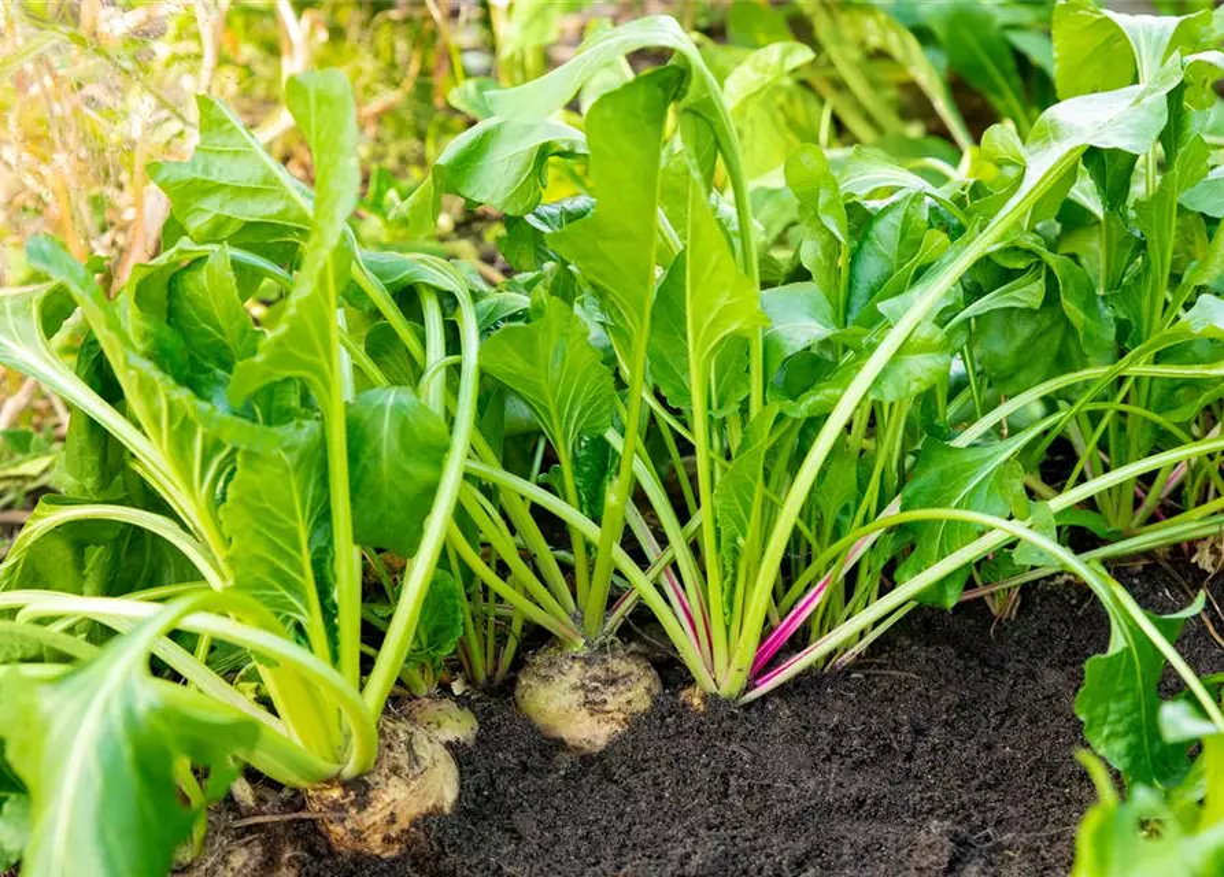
For this image, determine the depth of the green leaf at (x=322, y=251). Give it in centimeters. Answer in a sentence. -> The green leaf at (x=322, y=251) is at a depth of 99.3 centimetres.
